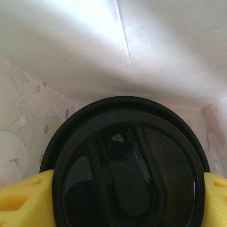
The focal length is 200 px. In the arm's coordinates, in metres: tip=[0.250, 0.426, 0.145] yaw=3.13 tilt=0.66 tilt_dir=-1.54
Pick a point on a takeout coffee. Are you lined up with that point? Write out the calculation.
Takeout coffee: pixel (126, 152)
Spot straight below the gripper: (128, 183)
Gap right in the picture: about -0.001 m
Gap up in the picture: about 0.015 m
Picture right, in the arm's axes = (cos(yaw), sin(yaw)) = (cos(3.13), sin(3.13)) = (-1.000, 0.012)
Picture up, in the arm's axes = (-sin(yaw), cos(yaw)) = (-0.012, -1.000)
Move = gap right * picture right + gap up * picture up = -0.001 * (-1.000, 0.012) + 0.015 * (-0.012, -1.000) = (0.001, -0.015) m
Goal = tip + move = (0.250, 0.426) + (0.001, -0.015) = (0.251, 0.411) m
Distance to move = sqrt(0.001^2 + (-0.015)^2) = 0.015 m
Lined up (within 0.02 m)? 0.015 < 0.02, so yes
